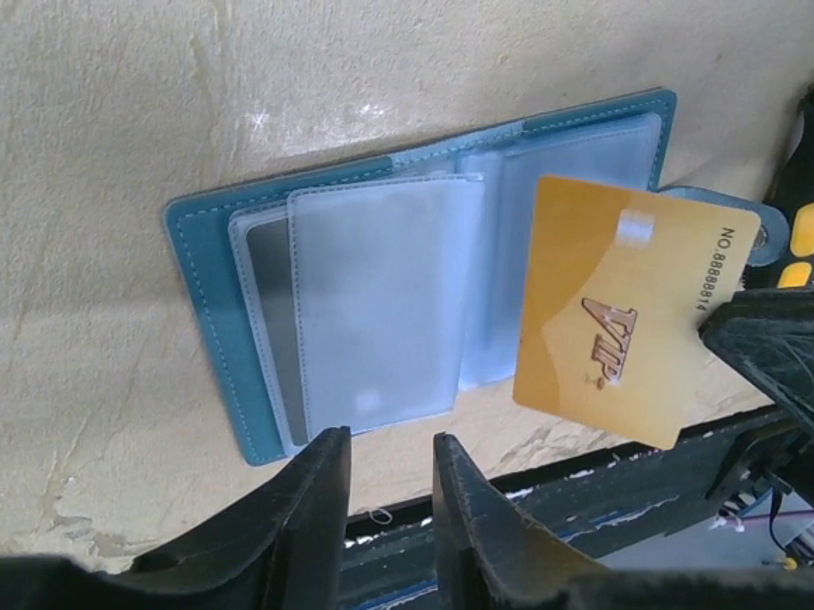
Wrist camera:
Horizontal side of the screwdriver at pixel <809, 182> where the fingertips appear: left
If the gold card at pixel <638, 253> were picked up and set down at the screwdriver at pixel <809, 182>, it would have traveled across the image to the right.
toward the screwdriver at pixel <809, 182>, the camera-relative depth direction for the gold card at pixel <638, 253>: farther
